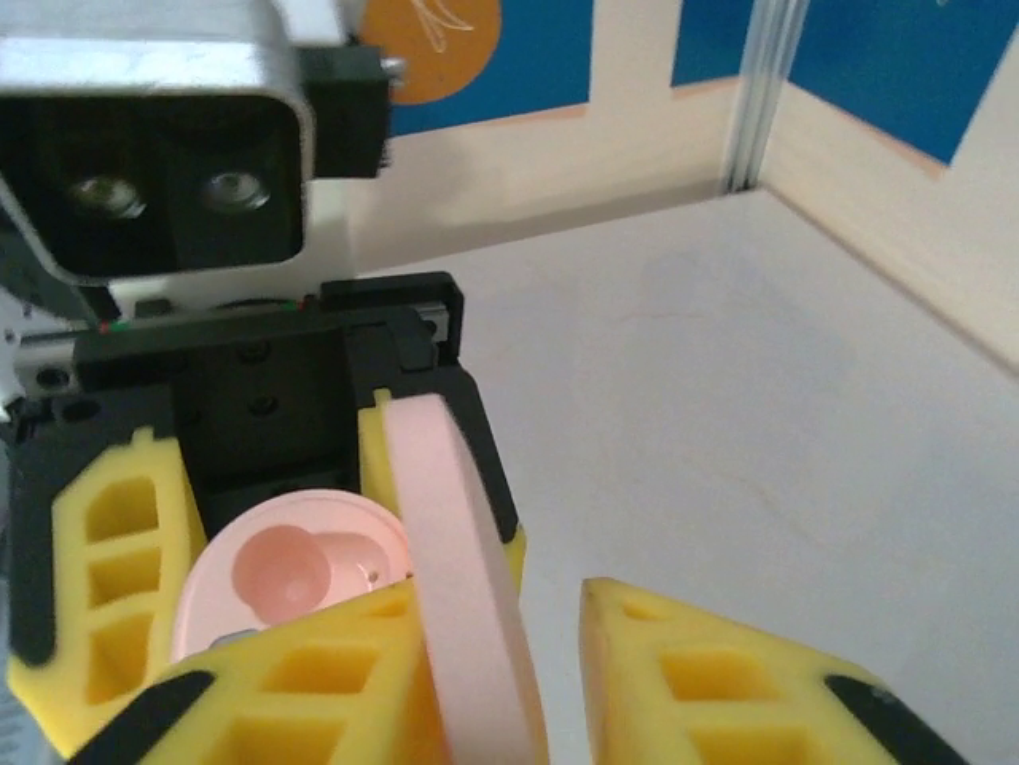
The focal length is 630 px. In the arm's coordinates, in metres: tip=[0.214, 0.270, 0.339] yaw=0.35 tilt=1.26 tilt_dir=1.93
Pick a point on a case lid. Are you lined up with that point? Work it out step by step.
Case lid: pixel (464, 592)
Spot straight below the gripper: (515, 607)
Error right in the picture: about -0.005 m
Error up in the picture: about -0.013 m (measured parallel to the ground, though from here the point appears above the landing spot)
Picture right, in the arm's axes = (cos(yaw), sin(yaw)) = (cos(0.35), sin(0.35)) = (0.939, 0.343)
Picture up, in the arm's axes = (-sin(yaw), cos(yaw)) = (-0.343, 0.939)
Move = error right * picture right + error up * picture up = -0.005 * (0.939, 0.343) + (-0.013) * (-0.343, 0.939) = (0.000, -0.014) m
Goal = tip + move = (0.214, 0.270) + (0.000, -0.014) = (0.214, 0.256) m
Length of the move = sqrt(0.000^2 + (-0.014)^2) = 0.014 m
Lined up (within 0.02 m)? 0.014 < 0.02, so yes
